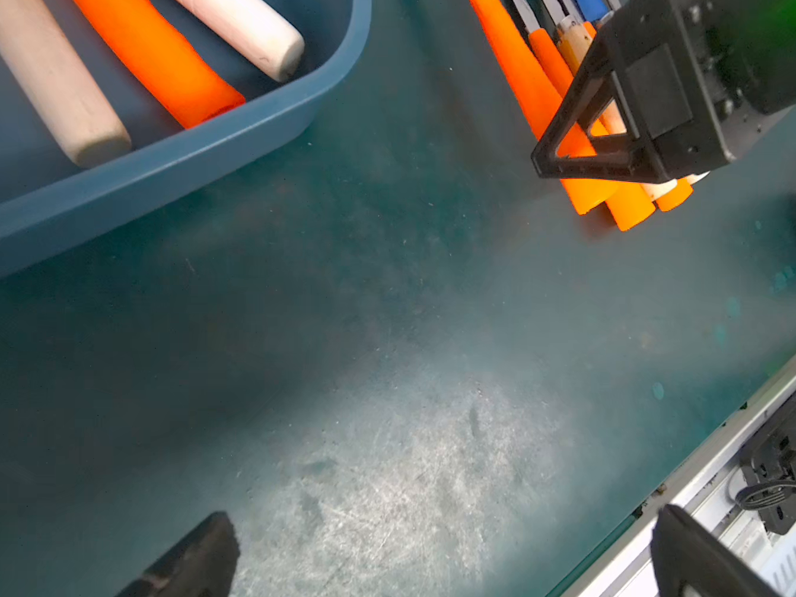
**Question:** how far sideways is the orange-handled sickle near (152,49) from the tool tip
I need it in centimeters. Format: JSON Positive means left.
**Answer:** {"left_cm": 12.5}

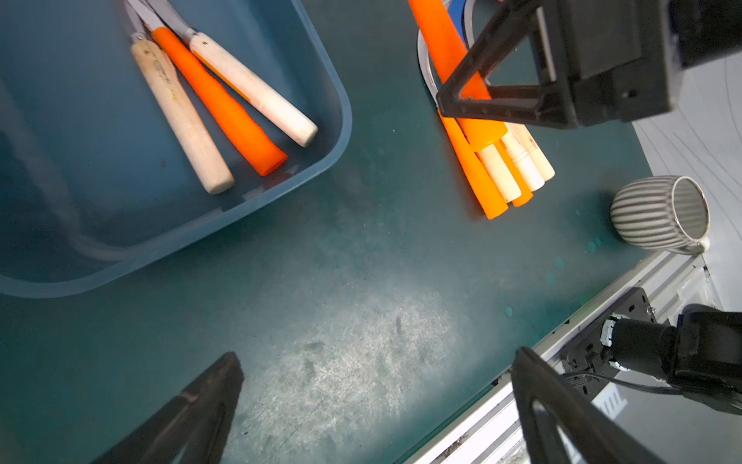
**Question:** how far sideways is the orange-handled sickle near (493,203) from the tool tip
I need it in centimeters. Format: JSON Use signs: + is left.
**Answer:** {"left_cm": -15.3}

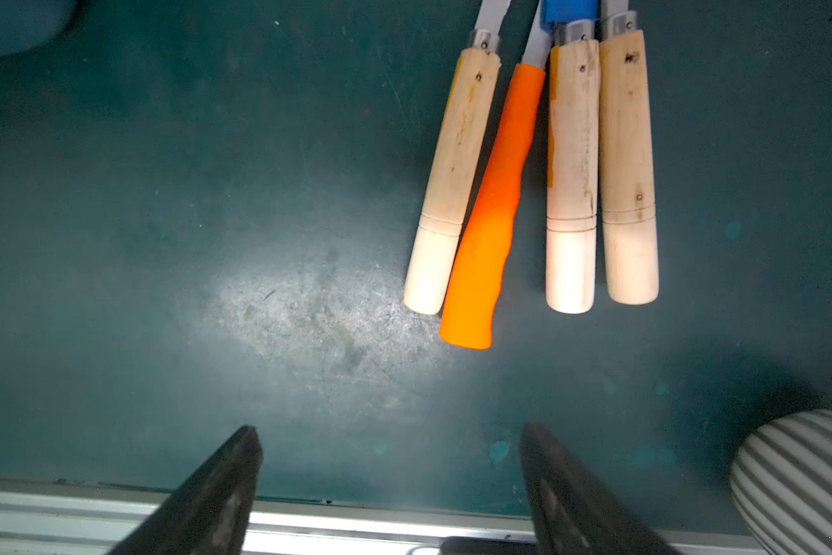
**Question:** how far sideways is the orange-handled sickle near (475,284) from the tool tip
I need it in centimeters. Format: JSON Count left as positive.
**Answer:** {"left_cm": -5.4}

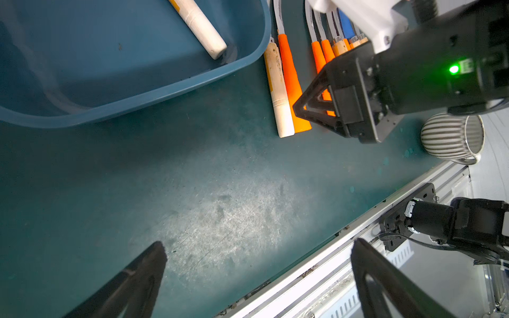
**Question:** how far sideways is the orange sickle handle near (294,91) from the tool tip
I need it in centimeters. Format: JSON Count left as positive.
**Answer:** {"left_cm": -6.3}

